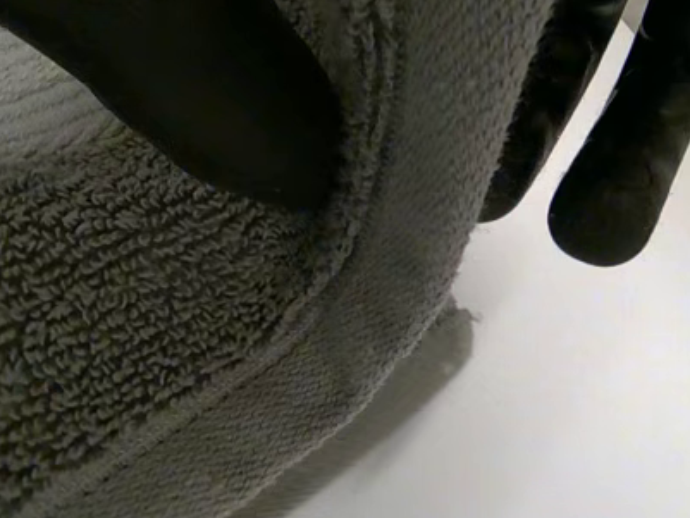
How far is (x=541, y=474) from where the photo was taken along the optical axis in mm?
217

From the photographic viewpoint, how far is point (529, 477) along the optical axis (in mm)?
214

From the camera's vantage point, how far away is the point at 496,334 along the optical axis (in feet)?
0.791

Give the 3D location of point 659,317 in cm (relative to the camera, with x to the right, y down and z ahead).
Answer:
(14.7, 2.7, 30.7)

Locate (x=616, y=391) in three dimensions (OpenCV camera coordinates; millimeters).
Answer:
(107, 52, 260)

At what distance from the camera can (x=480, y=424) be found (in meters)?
0.215

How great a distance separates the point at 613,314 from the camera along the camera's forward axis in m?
0.288

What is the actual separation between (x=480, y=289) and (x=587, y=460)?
0.071 metres

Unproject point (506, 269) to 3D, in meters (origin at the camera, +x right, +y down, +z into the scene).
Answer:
(0.064, 0.004, 0.266)

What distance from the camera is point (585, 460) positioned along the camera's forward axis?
231 millimetres

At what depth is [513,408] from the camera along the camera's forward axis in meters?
0.226

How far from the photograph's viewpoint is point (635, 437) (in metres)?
0.251

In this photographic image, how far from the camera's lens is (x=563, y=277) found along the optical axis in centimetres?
28.3

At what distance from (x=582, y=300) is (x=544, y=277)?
0.021 meters
